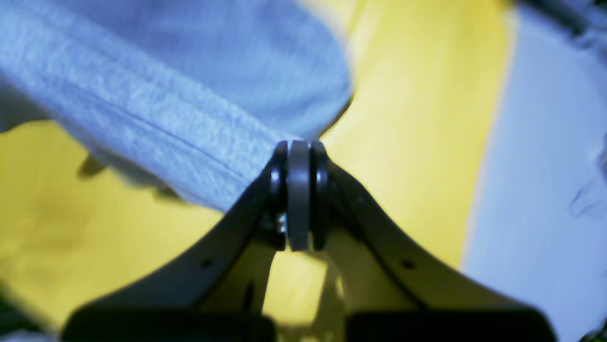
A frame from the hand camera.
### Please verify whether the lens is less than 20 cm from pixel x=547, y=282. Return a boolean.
False

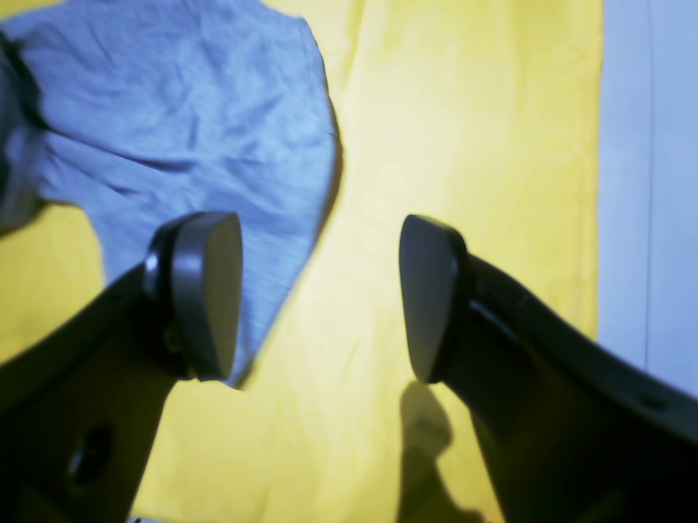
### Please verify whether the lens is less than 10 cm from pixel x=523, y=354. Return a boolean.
True

